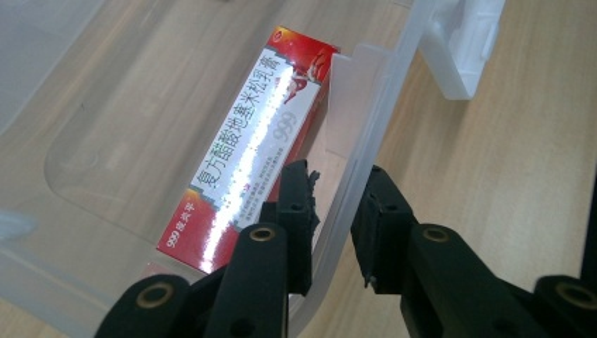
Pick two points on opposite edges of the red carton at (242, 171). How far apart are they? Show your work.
Real size: about 14.9 cm
Edges: (192, 265), (315, 39)
Size in the image = sqrt((315 - 192)^2 + (265 - 39)^2) = 257 px
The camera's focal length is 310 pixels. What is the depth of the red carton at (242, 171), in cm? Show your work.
Depth = focal length * real size / size in the image = 310 * 14.9 / 257 = 18.0 cm
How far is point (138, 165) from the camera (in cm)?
19.8
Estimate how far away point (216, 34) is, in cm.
21.7
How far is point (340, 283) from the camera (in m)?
0.171
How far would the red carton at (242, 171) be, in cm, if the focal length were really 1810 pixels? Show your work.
Depth = focal length * real size / size in the image = 1810 * 14.9 / 257 = 104.9 cm
